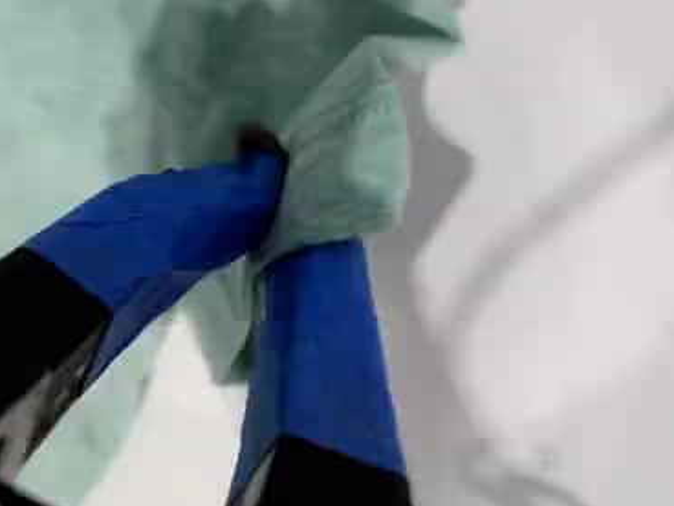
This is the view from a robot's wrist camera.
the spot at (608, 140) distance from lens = 7.4 inches
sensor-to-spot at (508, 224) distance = 8.0 inches
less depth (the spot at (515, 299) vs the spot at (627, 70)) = the spot at (627, 70)
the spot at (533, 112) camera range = 7.5 inches
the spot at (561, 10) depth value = 7.1 inches
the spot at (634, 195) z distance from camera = 7.5 inches
